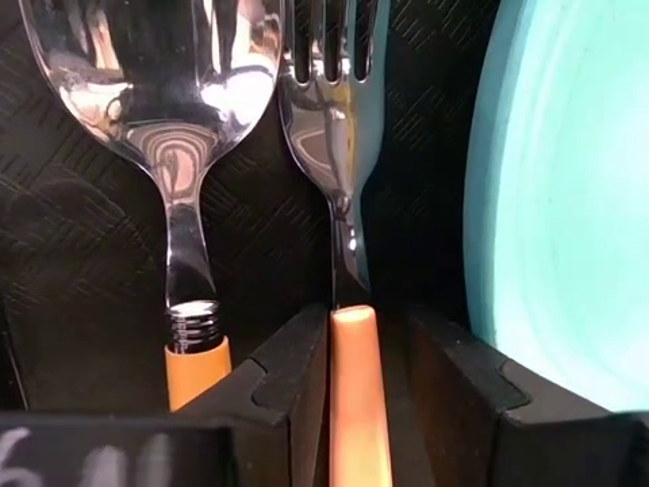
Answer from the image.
the spoon near [171, 149] vertical alignment error from the gripper's centerline, hand camera	up: 1.8 inches
gripper tip distance to the tray near [54, 232]	2.8 inches
fingertips to the plate near [625, 190] along approach axis	0.7 inches
shift to point the gripper at the plate near [625, 190]	right: 2.7 inches and up: 1.2 inches
